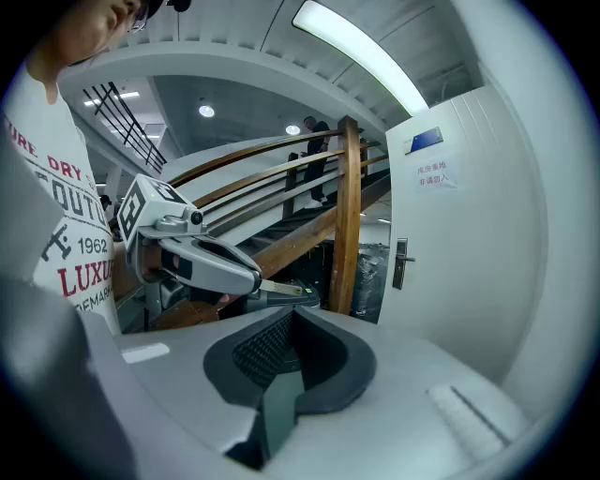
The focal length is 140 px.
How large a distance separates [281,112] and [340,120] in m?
1.188

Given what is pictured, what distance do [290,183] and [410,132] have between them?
2079 millimetres

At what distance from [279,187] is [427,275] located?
7.962ft

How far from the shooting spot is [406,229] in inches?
32.28

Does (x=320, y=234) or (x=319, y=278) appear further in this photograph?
(x=319, y=278)

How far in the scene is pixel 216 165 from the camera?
0.801 meters

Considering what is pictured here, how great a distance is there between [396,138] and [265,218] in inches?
84.48

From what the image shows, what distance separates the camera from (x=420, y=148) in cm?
67.8

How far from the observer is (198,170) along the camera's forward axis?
77.0 centimetres

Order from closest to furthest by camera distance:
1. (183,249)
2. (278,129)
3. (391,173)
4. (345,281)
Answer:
(183,249), (391,173), (345,281), (278,129)

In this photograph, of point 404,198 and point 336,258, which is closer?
point 404,198

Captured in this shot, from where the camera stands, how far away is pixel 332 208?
4.267 ft

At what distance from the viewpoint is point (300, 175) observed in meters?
2.619

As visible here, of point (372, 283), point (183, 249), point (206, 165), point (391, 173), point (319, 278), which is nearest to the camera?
point (183, 249)

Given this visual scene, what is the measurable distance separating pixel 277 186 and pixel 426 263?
2401mm

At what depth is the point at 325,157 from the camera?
111.0cm

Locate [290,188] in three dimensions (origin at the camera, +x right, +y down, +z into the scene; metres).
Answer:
(-0.180, -0.920, 2.540)

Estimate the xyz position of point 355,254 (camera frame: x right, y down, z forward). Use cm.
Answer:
(50.8, 14.6, 123.5)

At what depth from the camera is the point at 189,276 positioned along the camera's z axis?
0.350 ft

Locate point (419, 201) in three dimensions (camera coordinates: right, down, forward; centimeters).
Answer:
(76.1, -23.8, 73.1)

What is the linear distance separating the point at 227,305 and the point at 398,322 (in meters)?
1.265

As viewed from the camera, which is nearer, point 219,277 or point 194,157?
point 219,277

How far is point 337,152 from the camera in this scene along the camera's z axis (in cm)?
114.4
